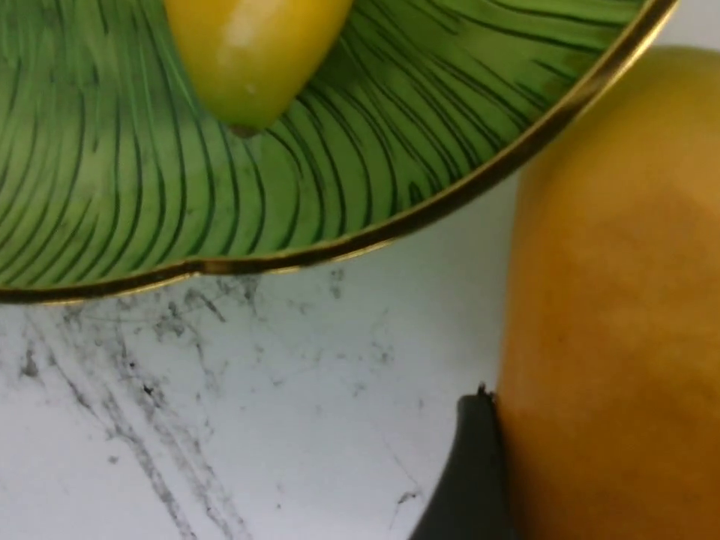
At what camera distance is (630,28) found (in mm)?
91

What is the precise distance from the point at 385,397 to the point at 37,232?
79mm

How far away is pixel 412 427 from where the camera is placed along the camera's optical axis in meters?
0.156

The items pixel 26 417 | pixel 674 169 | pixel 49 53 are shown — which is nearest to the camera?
pixel 674 169

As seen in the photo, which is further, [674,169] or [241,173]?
[241,173]

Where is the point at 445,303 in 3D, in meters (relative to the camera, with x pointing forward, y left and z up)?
(0.146, -0.018, -0.007)

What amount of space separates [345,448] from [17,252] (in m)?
0.081

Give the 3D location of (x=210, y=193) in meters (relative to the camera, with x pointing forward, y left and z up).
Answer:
(0.128, 0.028, 0.014)

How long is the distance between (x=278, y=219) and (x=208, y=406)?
69 mm

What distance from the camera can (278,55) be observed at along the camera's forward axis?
110 mm

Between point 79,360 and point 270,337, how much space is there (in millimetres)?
51

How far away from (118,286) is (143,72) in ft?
0.160

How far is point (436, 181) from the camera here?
0.348 ft

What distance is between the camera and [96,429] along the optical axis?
178 millimetres

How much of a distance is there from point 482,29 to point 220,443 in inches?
4.50

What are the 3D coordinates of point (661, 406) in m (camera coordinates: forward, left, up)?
(0.088, -0.040, -0.018)

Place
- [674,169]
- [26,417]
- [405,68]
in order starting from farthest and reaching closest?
[26,417], [405,68], [674,169]

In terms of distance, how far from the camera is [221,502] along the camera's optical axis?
0.174 m

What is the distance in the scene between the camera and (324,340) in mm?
156

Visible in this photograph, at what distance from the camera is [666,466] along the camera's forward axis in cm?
8.7

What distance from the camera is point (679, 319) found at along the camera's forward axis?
0.090 m

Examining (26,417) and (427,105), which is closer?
(427,105)

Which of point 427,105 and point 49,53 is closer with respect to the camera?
point 427,105
